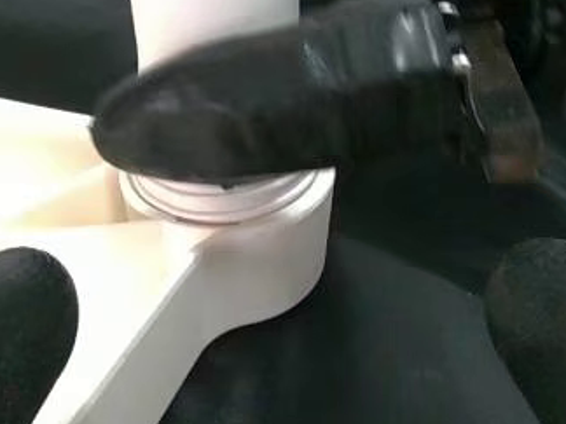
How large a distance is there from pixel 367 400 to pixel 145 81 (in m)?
0.105

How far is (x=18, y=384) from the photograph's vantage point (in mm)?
77

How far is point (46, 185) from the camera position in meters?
0.178

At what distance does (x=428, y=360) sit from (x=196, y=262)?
7.7 cm

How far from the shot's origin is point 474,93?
117 mm

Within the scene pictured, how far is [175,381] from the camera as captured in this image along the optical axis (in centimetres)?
16.5

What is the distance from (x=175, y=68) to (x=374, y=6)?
35mm

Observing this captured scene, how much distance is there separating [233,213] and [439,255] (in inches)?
3.49

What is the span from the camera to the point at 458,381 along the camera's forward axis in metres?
0.191

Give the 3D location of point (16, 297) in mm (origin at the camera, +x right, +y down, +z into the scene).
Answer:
(-32, 10, 81)

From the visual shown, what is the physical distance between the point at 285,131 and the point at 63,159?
8.6cm

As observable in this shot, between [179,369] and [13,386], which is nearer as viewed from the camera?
[13,386]

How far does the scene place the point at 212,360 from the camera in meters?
0.185

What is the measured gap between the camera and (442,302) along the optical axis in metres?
0.209

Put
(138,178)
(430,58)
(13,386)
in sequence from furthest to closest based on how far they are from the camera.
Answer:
(138,178) > (430,58) > (13,386)

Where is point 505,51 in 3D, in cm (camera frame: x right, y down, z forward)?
(3.7, -2.7, 12.3)

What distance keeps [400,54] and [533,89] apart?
32 millimetres

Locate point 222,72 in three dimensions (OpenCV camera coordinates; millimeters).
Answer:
(-10, -23, 118)

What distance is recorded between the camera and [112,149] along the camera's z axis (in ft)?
0.441

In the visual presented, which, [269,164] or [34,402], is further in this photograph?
[269,164]

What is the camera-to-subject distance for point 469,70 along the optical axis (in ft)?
0.388

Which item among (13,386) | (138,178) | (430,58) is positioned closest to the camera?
(13,386)
